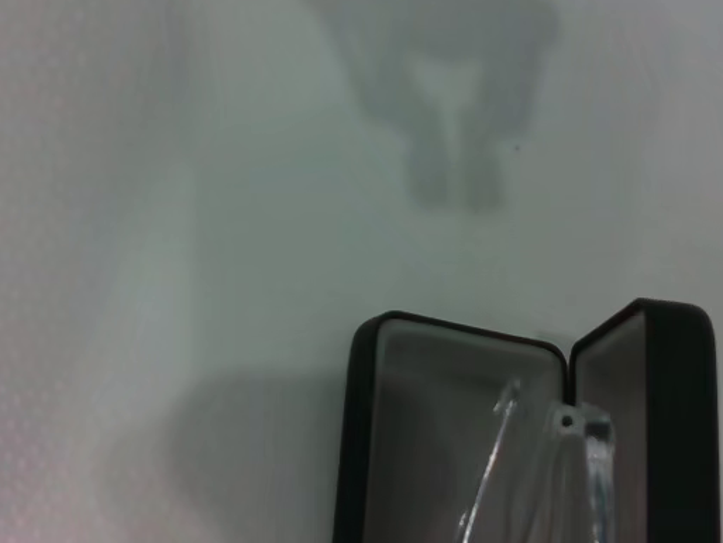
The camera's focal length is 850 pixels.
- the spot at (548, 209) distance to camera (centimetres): 29.2
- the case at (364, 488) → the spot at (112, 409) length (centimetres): 6.9
